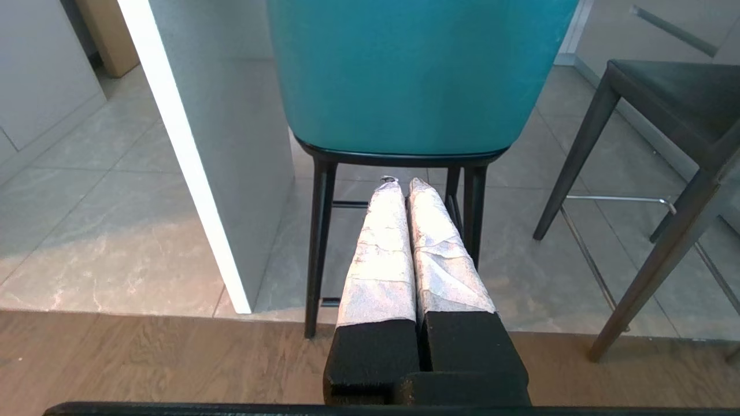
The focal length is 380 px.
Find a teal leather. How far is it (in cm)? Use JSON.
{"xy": [412, 75], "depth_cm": 47.3}
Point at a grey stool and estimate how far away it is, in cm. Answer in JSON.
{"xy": [684, 94], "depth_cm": 73.4}
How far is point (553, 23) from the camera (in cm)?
43.6
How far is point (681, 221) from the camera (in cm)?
66.5
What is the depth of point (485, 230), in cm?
127.7
